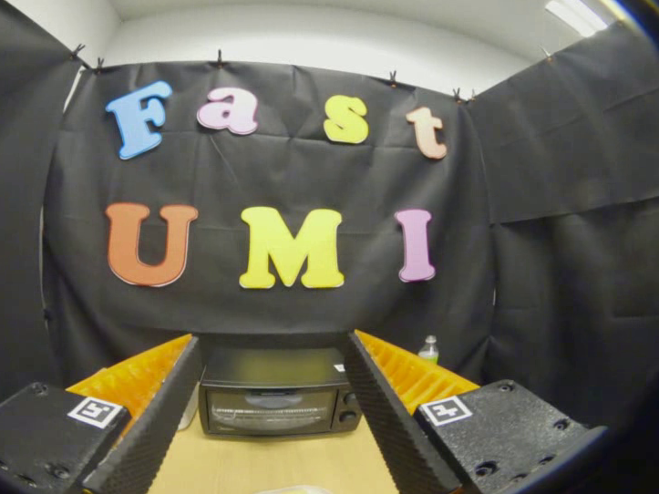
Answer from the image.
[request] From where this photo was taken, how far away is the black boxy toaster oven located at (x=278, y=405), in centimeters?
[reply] about 48.7 centimeters
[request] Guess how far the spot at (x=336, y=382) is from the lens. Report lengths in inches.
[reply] about 21.0 inches
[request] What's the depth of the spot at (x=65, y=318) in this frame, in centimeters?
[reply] about 64.9 centimeters
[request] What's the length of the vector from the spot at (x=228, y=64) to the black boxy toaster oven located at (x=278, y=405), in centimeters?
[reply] about 137.3 centimeters
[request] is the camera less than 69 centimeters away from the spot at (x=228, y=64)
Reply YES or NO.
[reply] NO
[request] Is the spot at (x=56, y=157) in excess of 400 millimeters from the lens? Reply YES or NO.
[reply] YES
